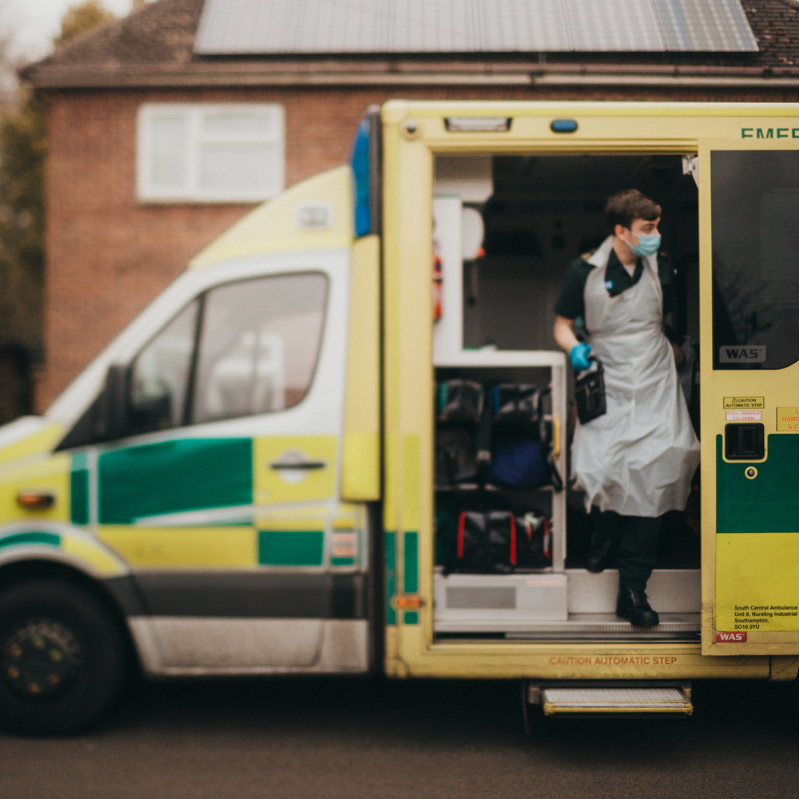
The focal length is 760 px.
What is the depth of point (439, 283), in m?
3.482
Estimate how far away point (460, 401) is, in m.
3.594
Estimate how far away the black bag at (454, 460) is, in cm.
372.3
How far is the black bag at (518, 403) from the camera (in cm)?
366.0
